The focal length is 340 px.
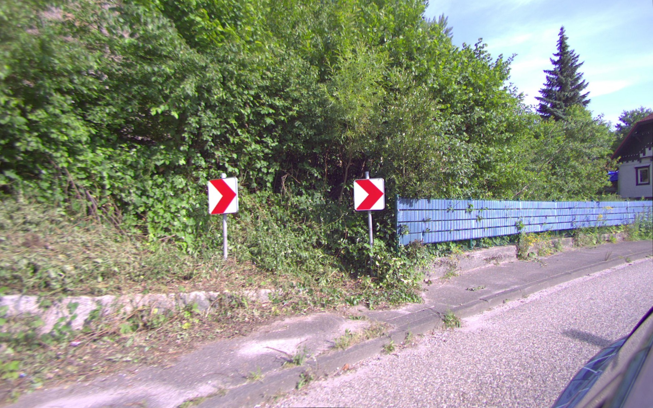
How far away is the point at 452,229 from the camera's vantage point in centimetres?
665

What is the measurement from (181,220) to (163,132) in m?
1.34

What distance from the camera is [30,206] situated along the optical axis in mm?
3717

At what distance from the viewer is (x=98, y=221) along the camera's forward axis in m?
4.32

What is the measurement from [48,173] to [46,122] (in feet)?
2.09

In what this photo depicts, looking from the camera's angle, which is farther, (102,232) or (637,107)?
(637,107)

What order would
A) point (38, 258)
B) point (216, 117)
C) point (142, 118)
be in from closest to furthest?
point (38, 258)
point (142, 118)
point (216, 117)

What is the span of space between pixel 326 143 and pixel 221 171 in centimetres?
202

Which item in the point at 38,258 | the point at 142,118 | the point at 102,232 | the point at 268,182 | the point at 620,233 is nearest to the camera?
the point at 38,258

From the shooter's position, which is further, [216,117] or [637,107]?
[637,107]

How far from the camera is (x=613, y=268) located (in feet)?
23.9

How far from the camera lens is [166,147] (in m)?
5.03

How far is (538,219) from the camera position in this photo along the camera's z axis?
8.98 metres

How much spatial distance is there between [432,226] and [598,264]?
13.1 feet

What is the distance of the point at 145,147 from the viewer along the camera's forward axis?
5.76 metres

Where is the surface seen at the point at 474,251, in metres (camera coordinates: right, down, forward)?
(3.09, 1.00, 6.86)

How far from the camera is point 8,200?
12.3 ft

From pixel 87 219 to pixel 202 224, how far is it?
1.69m

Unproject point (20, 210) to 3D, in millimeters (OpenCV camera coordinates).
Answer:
(-3222, 109, 3611)

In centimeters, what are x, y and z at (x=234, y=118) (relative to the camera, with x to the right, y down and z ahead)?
(-143, -128, 550)

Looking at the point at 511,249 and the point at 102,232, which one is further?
the point at 511,249

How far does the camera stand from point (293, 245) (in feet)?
18.4

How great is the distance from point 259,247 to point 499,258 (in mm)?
5226
